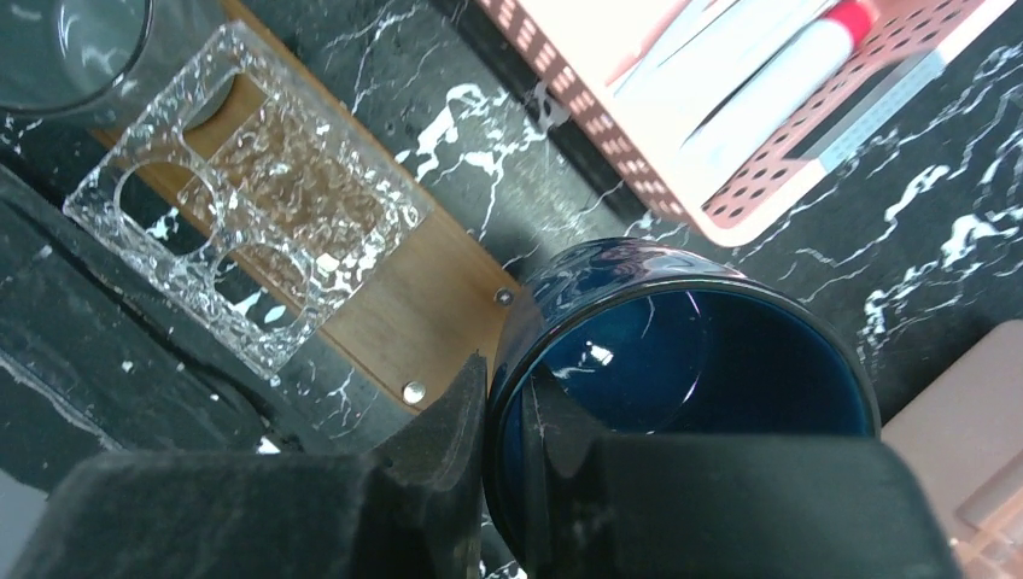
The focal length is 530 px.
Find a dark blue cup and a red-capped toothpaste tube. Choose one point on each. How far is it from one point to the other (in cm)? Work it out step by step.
Dark blue cup: at (676, 349), depth ≈ 19.1 cm
Red-capped toothpaste tube: at (719, 147), depth ≈ 29.8 cm
Gap in the image plane ≈ 11.9 cm
Depth gap = 29.8 - 19.1 = 10.7 cm
Distance = √(gap in the image plane² + depth gap²) = √(11.9² + 10.7²) = 16.0 cm
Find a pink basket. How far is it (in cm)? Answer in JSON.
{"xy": [925, 29], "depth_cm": 27.3}
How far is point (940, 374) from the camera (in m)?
0.381
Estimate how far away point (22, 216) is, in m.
0.294
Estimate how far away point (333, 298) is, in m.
0.211
